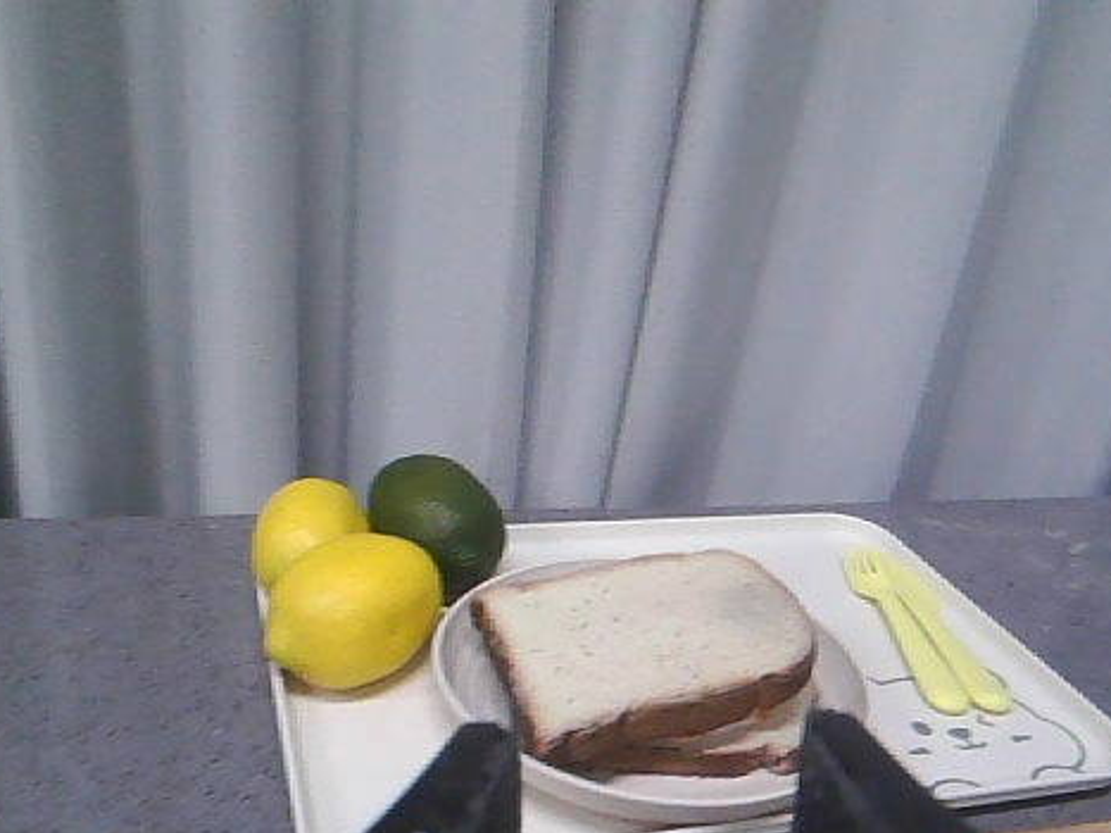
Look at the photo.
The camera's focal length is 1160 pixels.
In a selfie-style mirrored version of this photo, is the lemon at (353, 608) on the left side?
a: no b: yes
a
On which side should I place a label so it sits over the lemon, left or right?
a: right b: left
b
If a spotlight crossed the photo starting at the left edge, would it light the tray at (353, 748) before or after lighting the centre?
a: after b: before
b
